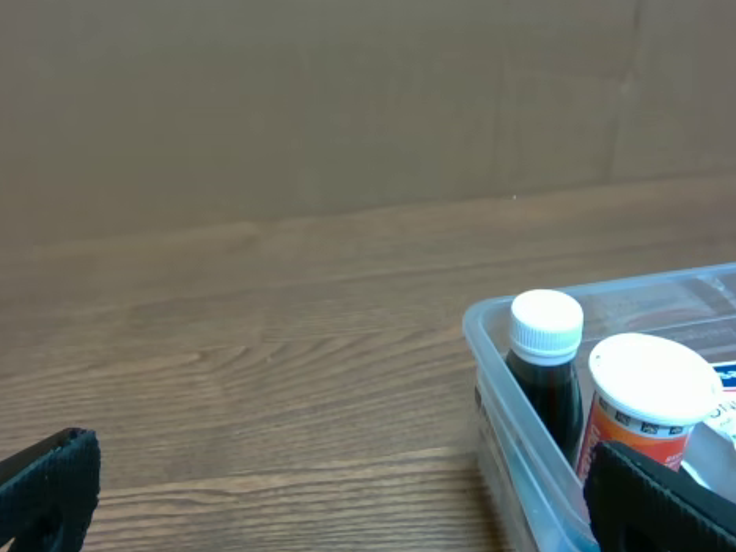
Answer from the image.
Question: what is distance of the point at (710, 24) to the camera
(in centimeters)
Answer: Approximately 56.3 cm.

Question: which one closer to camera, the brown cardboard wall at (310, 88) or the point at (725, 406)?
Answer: The point at (725, 406).

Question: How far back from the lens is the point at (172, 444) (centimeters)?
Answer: Approximately 31.3 cm.

